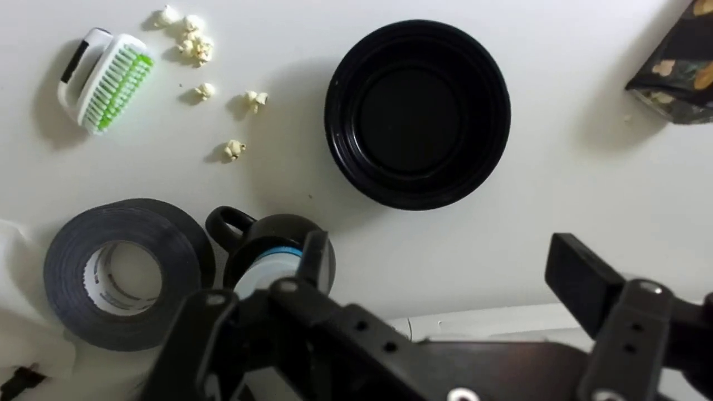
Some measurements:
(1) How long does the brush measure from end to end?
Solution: 10.1 centimeters
